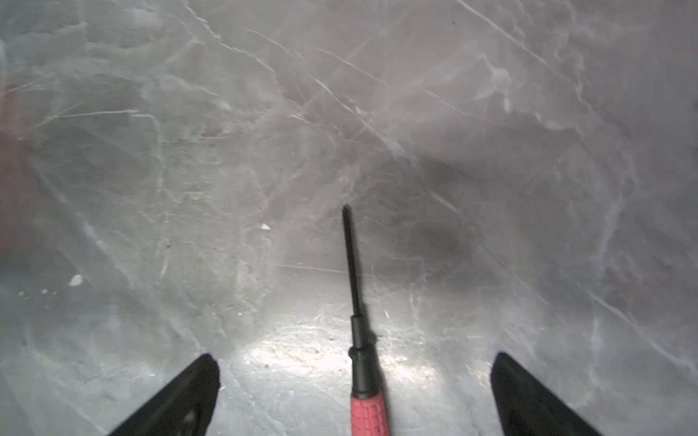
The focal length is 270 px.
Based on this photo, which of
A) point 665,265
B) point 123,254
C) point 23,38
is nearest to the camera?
point 665,265

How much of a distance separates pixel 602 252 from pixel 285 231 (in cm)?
18.6

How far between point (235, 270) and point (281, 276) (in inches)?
1.40

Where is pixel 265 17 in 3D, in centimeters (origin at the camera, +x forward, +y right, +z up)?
(19.9, -6.2, 13.8)

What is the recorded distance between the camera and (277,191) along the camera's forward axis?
192mm

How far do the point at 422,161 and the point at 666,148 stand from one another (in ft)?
0.415

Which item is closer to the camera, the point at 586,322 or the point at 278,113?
the point at 586,322

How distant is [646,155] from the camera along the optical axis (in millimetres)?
151

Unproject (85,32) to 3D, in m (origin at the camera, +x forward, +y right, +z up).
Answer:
(0.234, -0.232, 0.153)

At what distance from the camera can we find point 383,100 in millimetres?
180

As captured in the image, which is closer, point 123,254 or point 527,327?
point 527,327

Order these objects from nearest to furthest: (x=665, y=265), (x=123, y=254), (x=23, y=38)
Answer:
1. (x=665, y=265)
2. (x=123, y=254)
3. (x=23, y=38)

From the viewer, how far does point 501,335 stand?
161mm

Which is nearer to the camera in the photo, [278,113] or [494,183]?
[494,183]

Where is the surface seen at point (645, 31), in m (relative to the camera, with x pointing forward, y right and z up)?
(0.154, 0.165, 0.097)

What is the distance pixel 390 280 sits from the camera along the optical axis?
175 mm

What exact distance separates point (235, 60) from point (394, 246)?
0.174 m

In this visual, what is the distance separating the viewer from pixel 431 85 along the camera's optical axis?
0.573 ft

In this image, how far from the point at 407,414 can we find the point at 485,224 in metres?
0.118

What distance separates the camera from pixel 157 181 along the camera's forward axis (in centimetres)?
21.2

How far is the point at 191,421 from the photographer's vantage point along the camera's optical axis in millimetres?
86

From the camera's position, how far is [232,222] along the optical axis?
198 mm

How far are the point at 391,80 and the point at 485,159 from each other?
0.076 m
